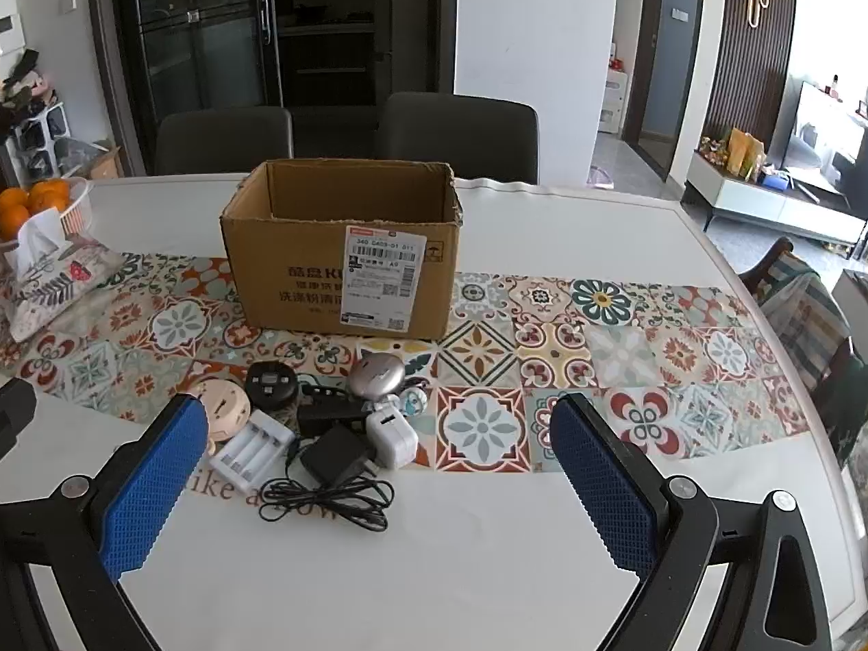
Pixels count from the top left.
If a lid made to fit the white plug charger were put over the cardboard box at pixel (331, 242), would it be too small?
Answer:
Yes.
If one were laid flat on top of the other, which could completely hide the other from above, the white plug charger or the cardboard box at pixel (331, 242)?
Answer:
The cardboard box.
